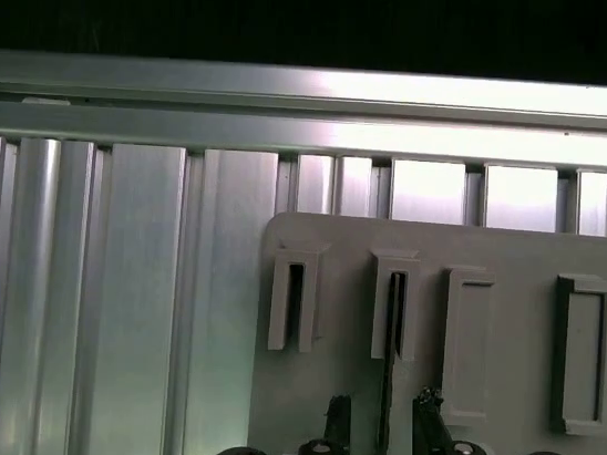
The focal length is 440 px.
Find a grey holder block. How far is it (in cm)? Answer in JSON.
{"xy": [586, 298], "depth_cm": 16.9}
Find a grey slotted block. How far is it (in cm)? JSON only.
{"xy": [532, 328], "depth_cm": 17.7}
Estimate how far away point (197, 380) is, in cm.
18.1
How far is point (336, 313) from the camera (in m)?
0.177
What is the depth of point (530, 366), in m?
0.177
